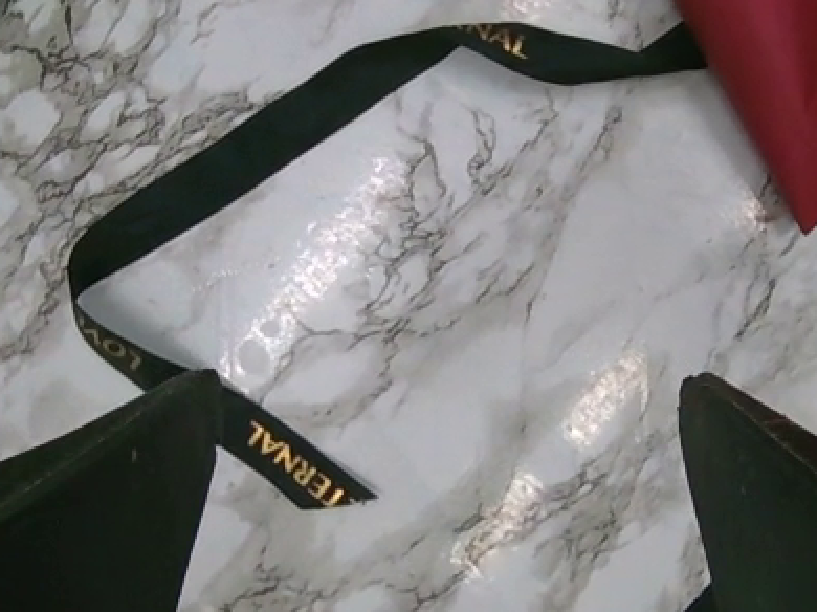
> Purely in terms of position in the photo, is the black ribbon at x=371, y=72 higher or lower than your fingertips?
higher
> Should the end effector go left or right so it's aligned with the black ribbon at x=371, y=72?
left
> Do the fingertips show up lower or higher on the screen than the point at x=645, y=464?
higher
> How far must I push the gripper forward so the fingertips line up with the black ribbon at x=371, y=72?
20.9 centimeters
